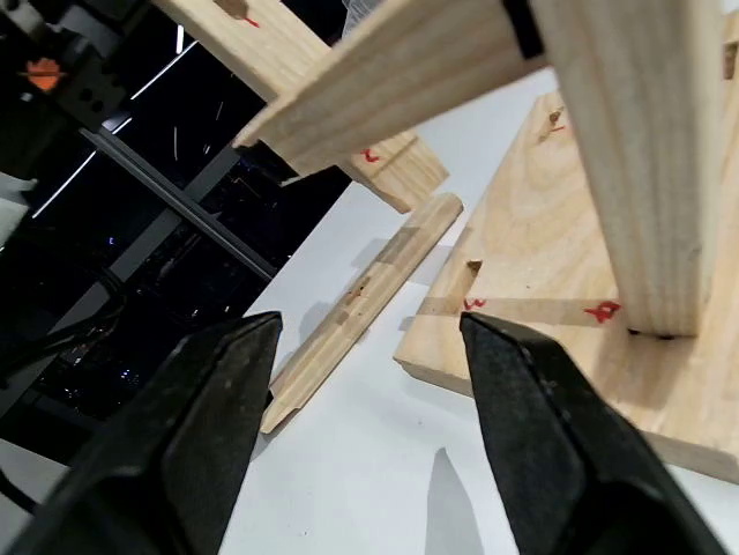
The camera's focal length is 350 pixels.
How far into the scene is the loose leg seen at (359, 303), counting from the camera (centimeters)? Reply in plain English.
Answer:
From the lens, the loose leg seen at (359, 303) is about 27.2 cm away.
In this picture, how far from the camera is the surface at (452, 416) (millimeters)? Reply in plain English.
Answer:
The z-distance from the camera to the surface at (452, 416) is 176 mm.
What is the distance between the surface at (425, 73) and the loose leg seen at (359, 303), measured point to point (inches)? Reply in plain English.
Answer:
The surface at (425, 73) and the loose leg seen at (359, 303) sit about 8.1 in from each other.
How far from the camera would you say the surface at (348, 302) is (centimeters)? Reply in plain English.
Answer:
The distance from the camera to the surface at (348, 302) is 28.5 cm.
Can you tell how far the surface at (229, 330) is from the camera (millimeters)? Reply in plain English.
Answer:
The surface at (229, 330) has a depth from the camera of 78 mm.
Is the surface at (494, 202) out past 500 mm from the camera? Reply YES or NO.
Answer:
NO
